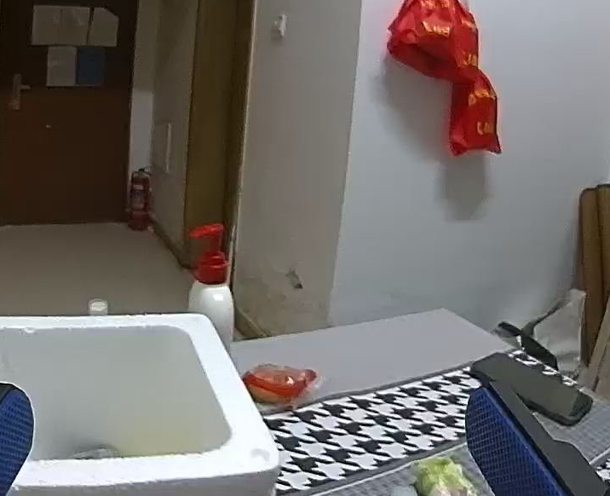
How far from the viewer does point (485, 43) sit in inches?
66.53

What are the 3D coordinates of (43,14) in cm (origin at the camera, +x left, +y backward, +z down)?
(182.9, -314.0, -167.0)

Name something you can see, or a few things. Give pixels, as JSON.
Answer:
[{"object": "white foam box", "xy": [108, 458]}]

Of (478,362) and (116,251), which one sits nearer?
(478,362)

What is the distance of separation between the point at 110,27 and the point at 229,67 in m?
1.31

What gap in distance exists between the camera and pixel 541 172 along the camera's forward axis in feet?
6.63

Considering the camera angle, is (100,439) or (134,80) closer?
(100,439)

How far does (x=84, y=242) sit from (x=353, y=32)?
2544mm

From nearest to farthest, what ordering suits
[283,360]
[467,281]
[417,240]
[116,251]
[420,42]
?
[283,360]
[420,42]
[417,240]
[467,281]
[116,251]

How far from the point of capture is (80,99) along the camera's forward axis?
3.47m

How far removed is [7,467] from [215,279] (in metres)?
0.38

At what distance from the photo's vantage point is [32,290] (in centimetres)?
248.8

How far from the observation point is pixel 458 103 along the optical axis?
164.5 centimetres

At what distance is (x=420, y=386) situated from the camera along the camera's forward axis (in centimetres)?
61.4

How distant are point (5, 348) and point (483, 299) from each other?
197.7cm

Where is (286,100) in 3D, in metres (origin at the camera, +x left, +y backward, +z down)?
(0.062, -1.885, -0.540)

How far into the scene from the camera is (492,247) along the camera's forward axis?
198.8 centimetres

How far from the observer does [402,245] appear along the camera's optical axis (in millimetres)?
1755
